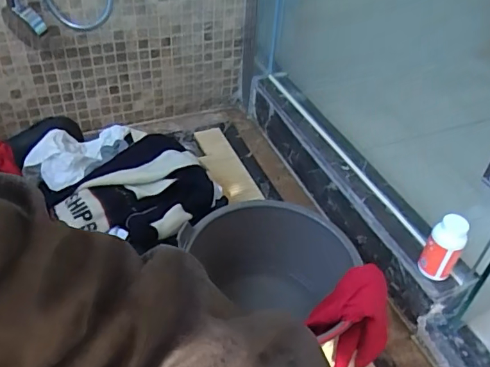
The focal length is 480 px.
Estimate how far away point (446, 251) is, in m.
0.757
